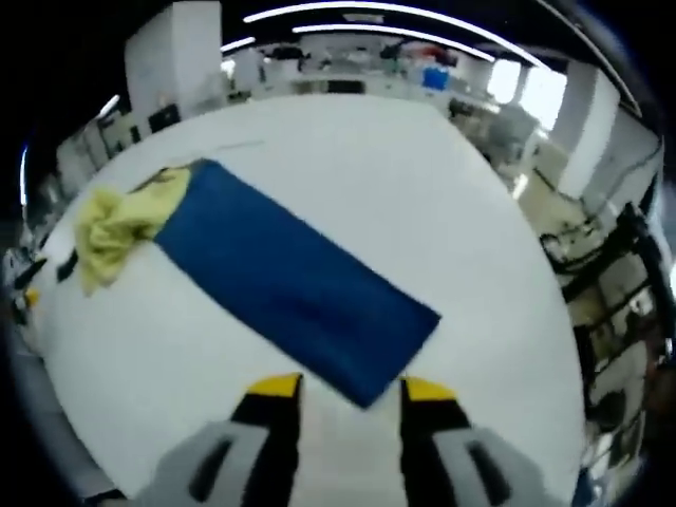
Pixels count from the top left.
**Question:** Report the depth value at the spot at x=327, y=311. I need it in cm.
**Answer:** I'd say 16.0cm.

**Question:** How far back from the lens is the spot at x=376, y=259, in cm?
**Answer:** Somewhere near 19.3cm.

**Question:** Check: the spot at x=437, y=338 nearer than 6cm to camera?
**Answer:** No

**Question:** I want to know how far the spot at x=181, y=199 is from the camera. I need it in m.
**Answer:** 0.241m or so.

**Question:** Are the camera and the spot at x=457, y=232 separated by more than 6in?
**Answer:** Yes

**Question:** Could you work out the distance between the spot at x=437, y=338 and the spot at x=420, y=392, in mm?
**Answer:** Close to 71mm.

